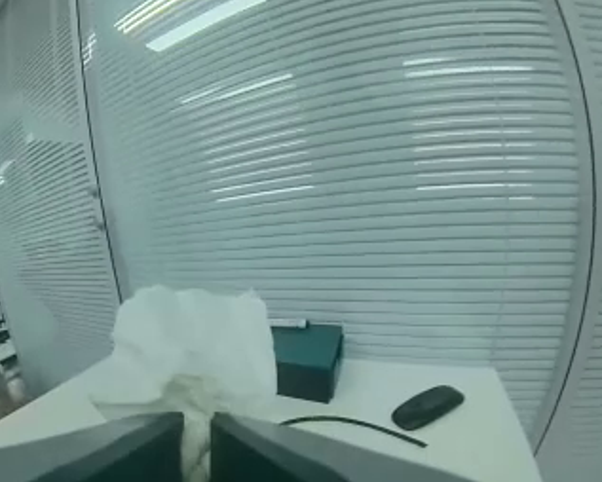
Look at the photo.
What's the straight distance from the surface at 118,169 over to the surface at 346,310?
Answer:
About 0.632 m, straight-line.
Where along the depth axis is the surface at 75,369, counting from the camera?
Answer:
Around 0.830 m.
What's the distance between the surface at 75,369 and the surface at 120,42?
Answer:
About 1.176 m.
